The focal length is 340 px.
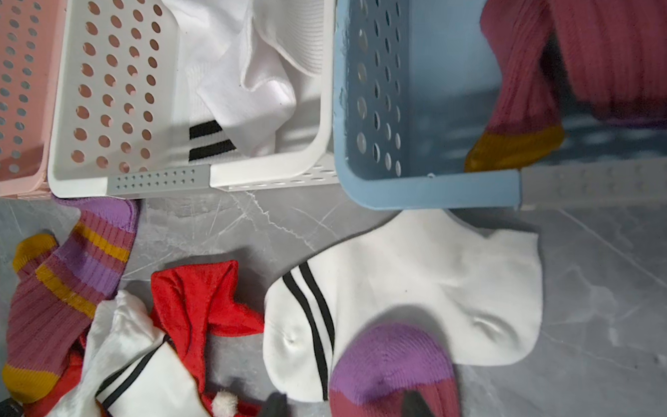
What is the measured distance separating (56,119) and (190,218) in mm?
107

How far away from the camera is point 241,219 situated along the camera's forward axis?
26.0 centimetres

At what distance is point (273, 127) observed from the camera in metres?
0.237

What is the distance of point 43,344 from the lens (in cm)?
28.5

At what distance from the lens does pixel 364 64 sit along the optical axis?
156mm

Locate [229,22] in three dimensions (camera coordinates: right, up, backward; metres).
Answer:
(-0.085, 0.142, -0.278)

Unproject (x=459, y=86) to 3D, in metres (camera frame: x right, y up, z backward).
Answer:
(0.075, 0.067, -0.200)

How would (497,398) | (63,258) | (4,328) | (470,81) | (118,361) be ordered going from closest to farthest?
(497,398) → (470,81) → (118,361) → (63,258) → (4,328)

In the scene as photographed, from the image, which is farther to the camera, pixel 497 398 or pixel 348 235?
pixel 348 235

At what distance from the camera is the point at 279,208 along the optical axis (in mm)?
247

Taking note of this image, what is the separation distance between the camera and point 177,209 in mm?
291

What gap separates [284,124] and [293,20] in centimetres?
6.7

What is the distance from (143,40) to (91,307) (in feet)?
0.730

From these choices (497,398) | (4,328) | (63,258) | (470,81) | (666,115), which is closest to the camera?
(666,115)

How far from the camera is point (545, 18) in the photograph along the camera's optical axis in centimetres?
13.8

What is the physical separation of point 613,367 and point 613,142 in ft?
0.332

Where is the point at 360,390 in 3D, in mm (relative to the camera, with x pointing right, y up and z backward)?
(15, -92, -180)

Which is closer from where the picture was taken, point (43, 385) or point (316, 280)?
point (316, 280)

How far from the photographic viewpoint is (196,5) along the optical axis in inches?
11.26

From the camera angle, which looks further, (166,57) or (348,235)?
(166,57)

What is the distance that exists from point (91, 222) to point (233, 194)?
0.564 feet

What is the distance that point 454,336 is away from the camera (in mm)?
183

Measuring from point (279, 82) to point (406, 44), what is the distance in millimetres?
83
